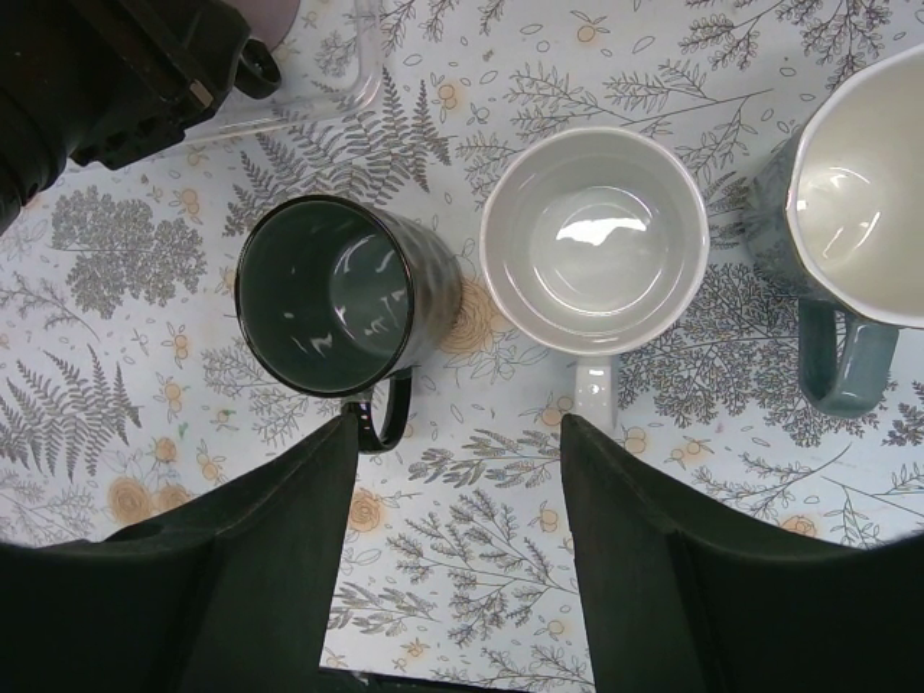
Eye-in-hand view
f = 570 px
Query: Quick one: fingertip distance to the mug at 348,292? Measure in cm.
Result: 20.3
